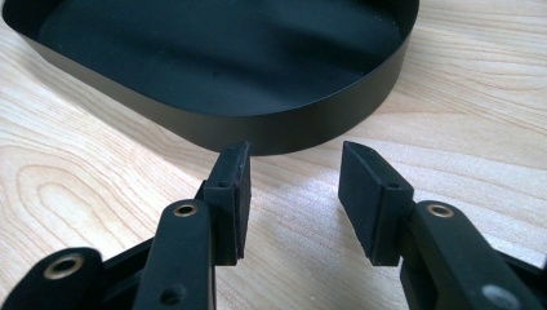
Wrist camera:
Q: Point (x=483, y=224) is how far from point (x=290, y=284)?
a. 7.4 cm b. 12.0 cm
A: a
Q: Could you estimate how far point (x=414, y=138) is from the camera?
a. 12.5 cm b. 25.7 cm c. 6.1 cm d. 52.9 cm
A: a
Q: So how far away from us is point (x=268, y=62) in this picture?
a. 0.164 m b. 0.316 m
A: a
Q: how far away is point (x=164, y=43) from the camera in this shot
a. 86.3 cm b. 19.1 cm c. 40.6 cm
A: b
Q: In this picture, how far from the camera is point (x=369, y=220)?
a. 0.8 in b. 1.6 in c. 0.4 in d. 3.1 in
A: d
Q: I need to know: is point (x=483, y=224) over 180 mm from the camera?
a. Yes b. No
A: b
